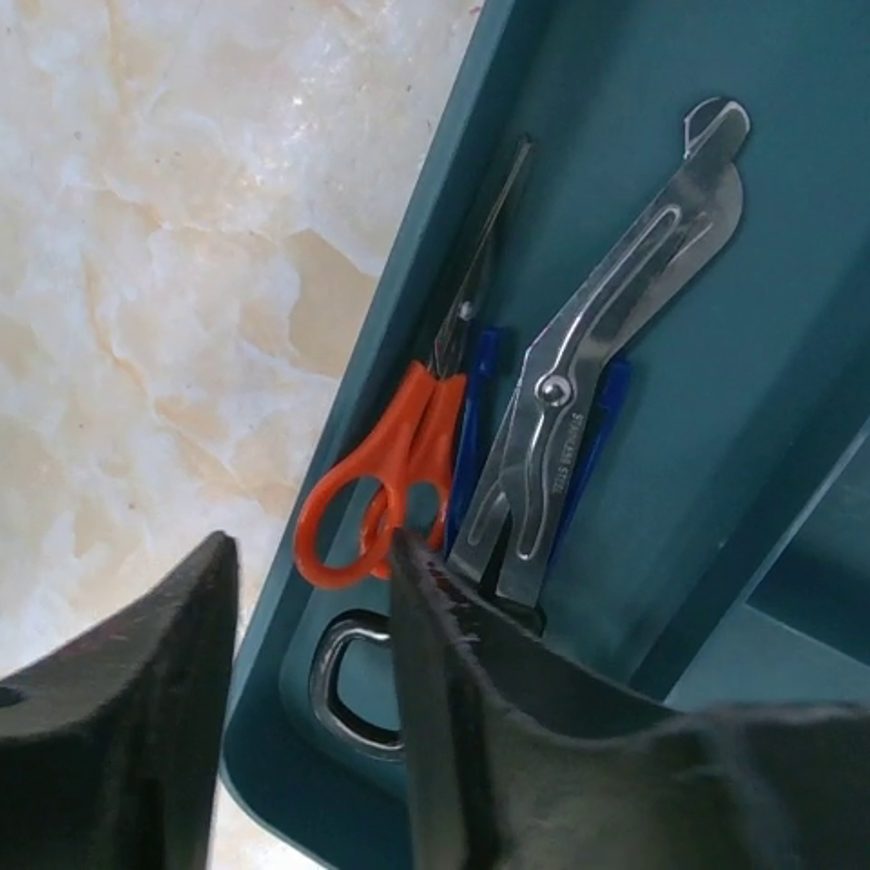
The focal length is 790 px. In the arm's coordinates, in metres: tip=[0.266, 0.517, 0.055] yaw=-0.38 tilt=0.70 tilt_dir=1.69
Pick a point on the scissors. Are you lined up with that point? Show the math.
Scissors: pixel (399, 454)
Where the gripper would land, going straight down: (315, 546)
Offset right in the image ≈ 0.013 m
Offset up in the image ≈ 0.017 m
Image right, in the arm's axes = (cos(yaw), sin(yaw)) = (cos(-0.38), sin(-0.38)) = (0.929, -0.371)
Image up, in the arm's axes = (-sin(yaw), cos(yaw)) = (0.371, 0.929)
Move = offset right · image right + offset up · image up = 0.013 · (0.929, -0.371) + 0.017 · (0.371, 0.929) = (0.018, 0.011) m
New position = tip + move = (0.266, 0.517) + (0.018, 0.011) = (0.284, 0.528) m
Length of the move = √(0.018² + 0.011²) = 0.021 m
Lined up (within 0.02 m)? 0.021 ≥ 0.02, so no
